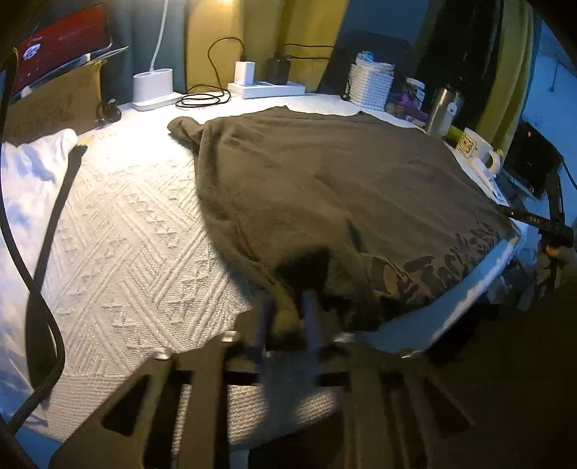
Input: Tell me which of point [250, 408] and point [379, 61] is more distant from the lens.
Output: point [379, 61]
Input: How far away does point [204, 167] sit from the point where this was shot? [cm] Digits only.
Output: 17.8
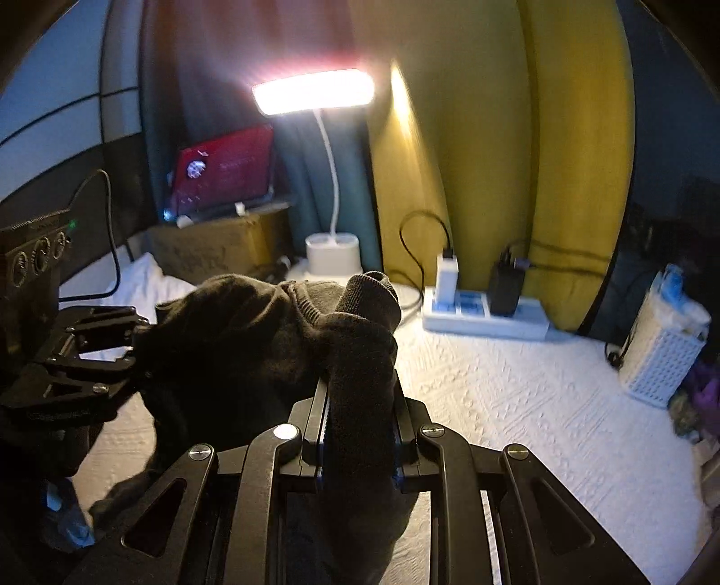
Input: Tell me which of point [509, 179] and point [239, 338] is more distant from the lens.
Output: point [509, 179]
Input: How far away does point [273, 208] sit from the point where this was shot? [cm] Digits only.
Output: 41.4
